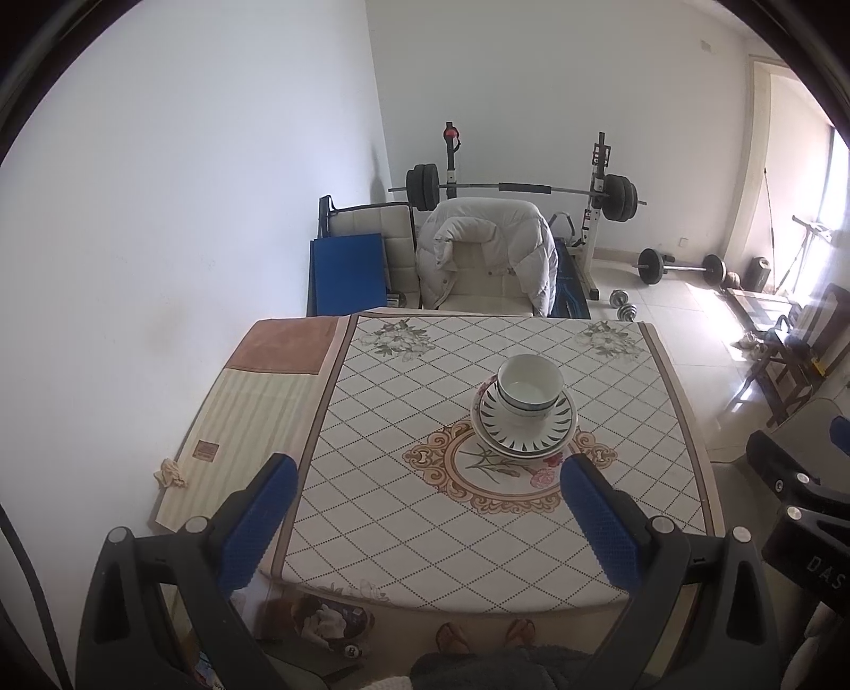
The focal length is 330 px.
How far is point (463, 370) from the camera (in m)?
0.729
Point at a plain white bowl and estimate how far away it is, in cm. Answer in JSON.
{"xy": [529, 381], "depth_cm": 57.3}
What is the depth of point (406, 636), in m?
0.836
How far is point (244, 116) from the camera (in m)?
0.667
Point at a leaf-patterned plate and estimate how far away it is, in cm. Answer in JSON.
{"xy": [511, 434], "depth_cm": 57.8}
